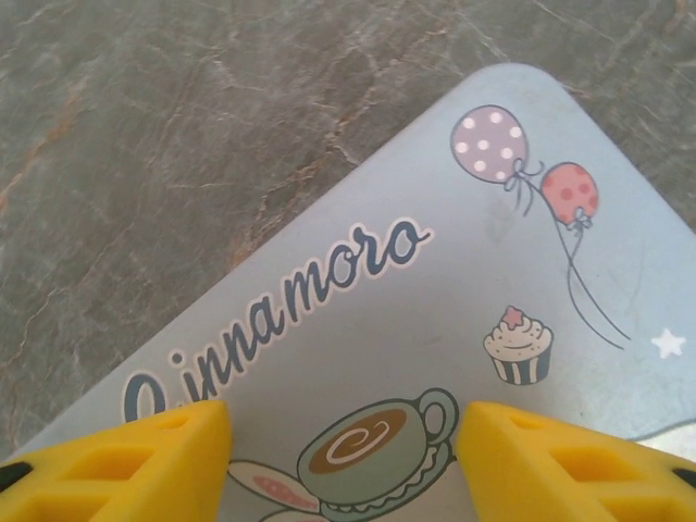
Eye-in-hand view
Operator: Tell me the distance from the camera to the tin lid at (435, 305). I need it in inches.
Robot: 3.6
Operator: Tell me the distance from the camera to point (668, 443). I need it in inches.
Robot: 3.5
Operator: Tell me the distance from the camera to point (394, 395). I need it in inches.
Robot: 3.6
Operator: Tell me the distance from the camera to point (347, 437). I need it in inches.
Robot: 3.6
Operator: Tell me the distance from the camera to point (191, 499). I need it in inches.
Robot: 2.9
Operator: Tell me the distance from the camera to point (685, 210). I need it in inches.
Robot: 6.2
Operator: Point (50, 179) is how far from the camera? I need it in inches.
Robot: 7.2
